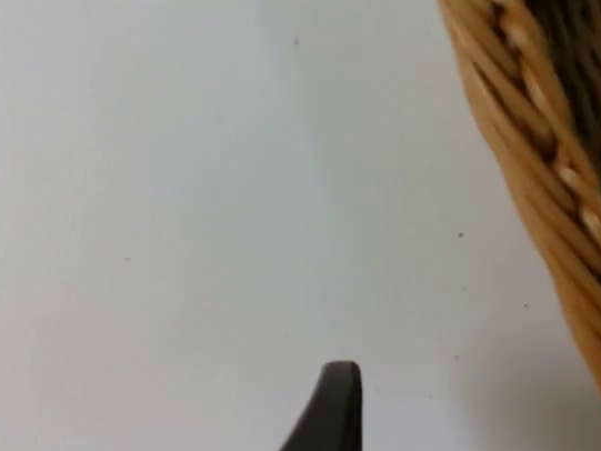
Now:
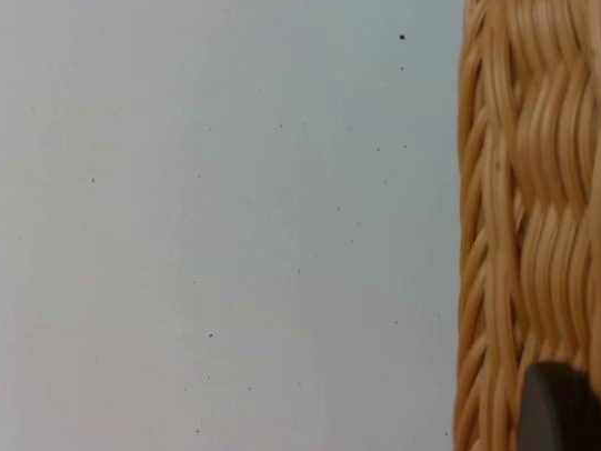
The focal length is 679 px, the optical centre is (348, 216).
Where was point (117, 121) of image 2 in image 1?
out of view
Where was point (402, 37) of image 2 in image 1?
out of view
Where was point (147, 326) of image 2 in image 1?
[364, 220]
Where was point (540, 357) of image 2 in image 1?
moved
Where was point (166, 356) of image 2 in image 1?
[391, 256]
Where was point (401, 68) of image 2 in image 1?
out of view
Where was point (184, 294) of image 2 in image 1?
[406, 180]
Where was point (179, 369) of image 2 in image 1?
[409, 272]
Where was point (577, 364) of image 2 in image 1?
moved
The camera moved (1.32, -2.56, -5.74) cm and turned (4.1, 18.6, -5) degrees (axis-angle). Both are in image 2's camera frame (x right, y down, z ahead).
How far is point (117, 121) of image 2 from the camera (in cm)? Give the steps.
Match in image 1: out of view, so can't triangulate
Depth by eye ≈ 23.5 cm
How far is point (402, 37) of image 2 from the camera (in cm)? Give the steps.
Match in image 1: out of view, so can't triangulate
Depth by eye ≈ 29.9 cm
